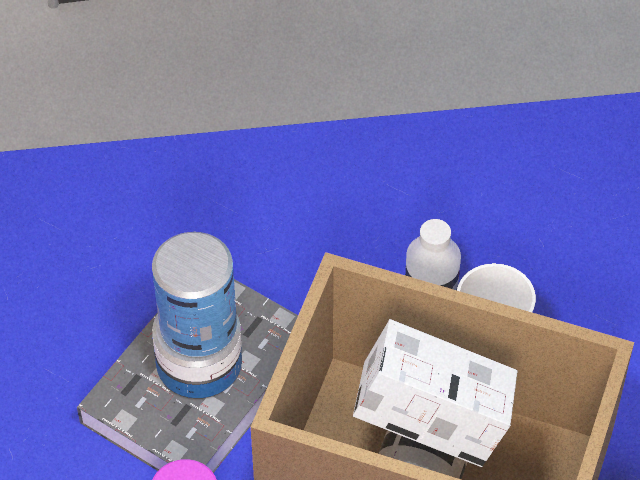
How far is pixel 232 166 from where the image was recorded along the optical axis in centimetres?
213.1

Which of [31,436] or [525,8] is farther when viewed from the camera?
[525,8]

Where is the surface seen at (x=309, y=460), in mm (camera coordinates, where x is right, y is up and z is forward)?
(-9, -198, 1766)

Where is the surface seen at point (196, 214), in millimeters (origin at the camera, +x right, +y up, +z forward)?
(-131, 27, 2095)

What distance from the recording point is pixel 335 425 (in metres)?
1.945

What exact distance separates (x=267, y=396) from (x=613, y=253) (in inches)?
18.79

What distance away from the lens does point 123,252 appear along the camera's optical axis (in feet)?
6.783

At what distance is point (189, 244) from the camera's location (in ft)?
5.952

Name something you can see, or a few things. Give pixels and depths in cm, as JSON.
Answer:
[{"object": "box", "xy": [436, 393], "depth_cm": 172.8}]

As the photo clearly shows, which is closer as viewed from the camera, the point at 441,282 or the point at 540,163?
the point at 441,282

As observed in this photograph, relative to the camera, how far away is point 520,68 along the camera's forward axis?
3.243 metres

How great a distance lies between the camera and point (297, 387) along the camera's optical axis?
1849mm

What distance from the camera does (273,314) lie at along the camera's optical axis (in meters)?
1.984

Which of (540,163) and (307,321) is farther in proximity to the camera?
(540,163)

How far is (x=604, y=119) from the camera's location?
216.6 cm

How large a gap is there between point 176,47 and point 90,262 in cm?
125.8

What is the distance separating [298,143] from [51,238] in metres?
0.288

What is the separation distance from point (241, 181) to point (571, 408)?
451mm
